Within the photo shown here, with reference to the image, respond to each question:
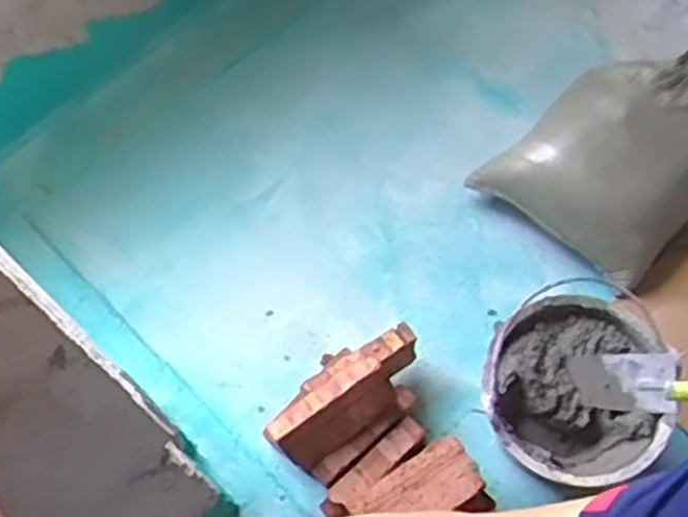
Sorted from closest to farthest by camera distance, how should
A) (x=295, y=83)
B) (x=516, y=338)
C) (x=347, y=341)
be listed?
(x=516, y=338) < (x=347, y=341) < (x=295, y=83)

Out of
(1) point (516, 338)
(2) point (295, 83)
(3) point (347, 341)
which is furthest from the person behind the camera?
(2) point (295, 83)

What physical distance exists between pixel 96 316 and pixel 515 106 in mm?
1005

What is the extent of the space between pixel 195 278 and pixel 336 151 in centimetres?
41.3

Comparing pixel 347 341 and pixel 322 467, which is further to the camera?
pixel 347 341

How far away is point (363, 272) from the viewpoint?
5.517ft

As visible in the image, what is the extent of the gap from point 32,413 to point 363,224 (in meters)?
1.092

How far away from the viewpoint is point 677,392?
1284mm

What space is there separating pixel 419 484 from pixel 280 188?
720 mm

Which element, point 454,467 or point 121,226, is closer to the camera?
point 454,467

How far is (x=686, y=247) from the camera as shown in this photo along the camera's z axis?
1520 millimetres

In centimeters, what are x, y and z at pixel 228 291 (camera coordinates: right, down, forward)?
(-23.3, 6.6, 168.9)

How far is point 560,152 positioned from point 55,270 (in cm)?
102.6

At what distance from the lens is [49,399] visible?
706 millimetres

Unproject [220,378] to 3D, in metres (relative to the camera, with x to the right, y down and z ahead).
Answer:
(-0.240, 0.234, 1.624)

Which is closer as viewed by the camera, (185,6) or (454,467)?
(454,467)

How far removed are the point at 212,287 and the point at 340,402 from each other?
43.6cm

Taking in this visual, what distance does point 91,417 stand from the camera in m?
0.773

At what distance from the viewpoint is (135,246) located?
1730 millimetres

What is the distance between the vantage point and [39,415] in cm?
70.9

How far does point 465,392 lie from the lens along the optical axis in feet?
5.302

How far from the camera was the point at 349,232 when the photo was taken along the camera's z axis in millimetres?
1724

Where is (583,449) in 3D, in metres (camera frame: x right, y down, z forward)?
(0.395, 0.316, 1.354)
